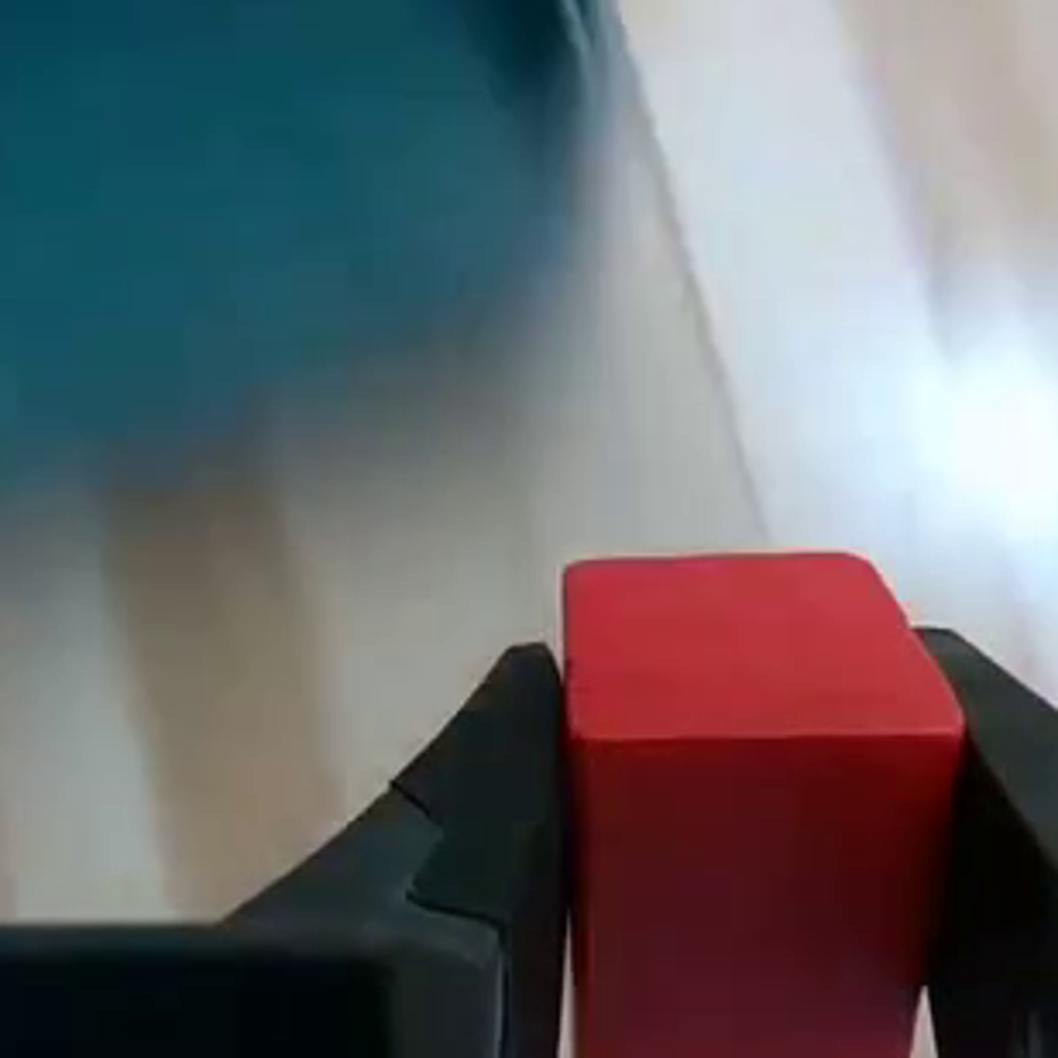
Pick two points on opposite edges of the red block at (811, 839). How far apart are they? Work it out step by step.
Physical span: about 2.5 cm
Endpoints: (575, 839), (946, 839)
Apparent span = 946 - 575 = 371 px
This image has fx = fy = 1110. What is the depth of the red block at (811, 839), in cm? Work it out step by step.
Depth = focal length * physical span / apparent span = 1110 * 2.5 / 371 = 7.5 cm
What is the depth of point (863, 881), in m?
0.077
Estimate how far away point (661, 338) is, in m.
0.233
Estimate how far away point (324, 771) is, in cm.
22.7
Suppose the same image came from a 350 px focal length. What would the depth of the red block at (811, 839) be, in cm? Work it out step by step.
Depth = focal length * physical span / apparent span = 350 * 2.5 / 371 = 2.4 cm
